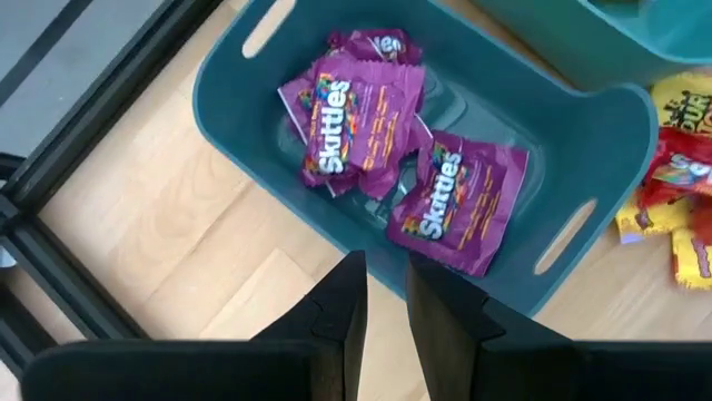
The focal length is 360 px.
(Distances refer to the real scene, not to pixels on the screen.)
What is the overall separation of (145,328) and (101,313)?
30 mm

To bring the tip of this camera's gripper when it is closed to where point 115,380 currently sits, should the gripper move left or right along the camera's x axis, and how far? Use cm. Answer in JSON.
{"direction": "left", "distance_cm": 3.4}

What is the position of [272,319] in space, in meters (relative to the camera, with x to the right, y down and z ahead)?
(-0.061, 0.080, 0.250)

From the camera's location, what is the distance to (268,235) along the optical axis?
0.255 meters

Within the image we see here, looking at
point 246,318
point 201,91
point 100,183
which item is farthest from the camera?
point 100,183

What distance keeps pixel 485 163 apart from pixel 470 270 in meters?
0.069

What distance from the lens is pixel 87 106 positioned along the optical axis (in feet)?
0.855

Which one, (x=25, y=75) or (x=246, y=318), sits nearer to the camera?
(x=246, y=318)

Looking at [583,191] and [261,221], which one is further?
[261,221]

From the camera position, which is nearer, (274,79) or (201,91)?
(201,91)

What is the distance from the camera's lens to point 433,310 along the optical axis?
0.079 metres

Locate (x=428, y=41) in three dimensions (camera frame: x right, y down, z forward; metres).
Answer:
(0.045, -0.106, 0.234)

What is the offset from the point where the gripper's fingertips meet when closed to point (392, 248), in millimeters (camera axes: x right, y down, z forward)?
(11, 9, 122)

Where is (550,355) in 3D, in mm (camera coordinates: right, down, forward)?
(22, 17, 41)

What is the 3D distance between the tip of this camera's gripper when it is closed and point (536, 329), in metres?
0.052

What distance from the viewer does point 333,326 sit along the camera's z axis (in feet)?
0.201

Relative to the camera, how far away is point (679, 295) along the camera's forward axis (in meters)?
0.224

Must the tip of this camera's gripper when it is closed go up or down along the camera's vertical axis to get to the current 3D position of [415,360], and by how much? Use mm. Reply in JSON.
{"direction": "down", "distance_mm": 84}

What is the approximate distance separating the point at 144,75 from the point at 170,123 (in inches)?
1.60

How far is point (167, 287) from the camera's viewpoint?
0.853 feet

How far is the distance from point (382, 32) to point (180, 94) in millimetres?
157

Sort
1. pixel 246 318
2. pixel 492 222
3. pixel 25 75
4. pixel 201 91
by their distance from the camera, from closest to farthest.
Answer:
1. pixel 201 91
2. pixel 492 222
3. pixel 246 318
4. pixel 25 75

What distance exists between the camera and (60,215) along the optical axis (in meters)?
0.274

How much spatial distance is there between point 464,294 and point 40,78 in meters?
1.551

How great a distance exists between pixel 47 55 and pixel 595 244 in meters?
1.556

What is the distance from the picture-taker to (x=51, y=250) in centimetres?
25.4

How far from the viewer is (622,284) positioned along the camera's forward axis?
0.228 m
